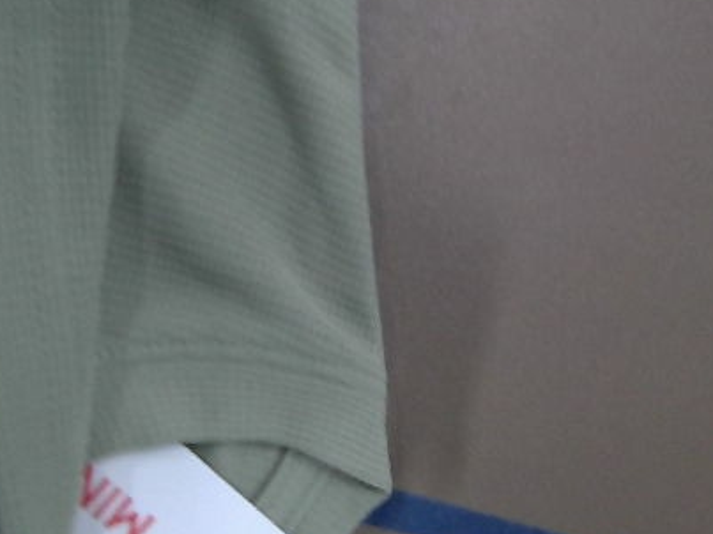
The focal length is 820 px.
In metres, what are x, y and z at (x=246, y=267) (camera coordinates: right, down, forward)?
(-0.024, 0.000, 0.180)

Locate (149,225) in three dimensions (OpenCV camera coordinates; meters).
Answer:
(-0.045, -0.009, 0.174)

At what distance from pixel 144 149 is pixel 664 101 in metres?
0.136

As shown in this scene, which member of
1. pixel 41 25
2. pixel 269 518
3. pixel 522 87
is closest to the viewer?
pixel 41 25

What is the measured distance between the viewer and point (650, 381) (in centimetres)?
21.9

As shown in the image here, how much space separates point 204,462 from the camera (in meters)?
0.181

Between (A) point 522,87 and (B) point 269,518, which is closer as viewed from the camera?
(B) point 269,518

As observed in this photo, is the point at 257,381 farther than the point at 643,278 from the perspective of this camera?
No

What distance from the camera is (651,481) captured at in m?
0.219

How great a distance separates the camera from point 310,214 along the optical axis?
0.607ft

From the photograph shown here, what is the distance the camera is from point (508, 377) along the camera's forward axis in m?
0.206

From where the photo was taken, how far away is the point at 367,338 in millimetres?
189

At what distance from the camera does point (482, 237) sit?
203 mm

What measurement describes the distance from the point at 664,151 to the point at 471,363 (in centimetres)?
7.7

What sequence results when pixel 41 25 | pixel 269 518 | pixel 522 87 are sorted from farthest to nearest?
pixel 522 87 > pixel 269 518 > pixel 41 25

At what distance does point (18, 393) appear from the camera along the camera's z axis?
165mm

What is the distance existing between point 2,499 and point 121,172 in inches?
2.83

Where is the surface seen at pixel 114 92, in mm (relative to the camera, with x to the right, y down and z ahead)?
(-51, -37, 170)

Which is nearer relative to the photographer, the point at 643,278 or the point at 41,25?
the point at 41,25

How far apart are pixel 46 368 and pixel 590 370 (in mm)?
133

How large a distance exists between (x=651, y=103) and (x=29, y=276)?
16.0 cm

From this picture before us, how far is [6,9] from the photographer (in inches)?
6.40

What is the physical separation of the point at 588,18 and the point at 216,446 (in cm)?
14.1
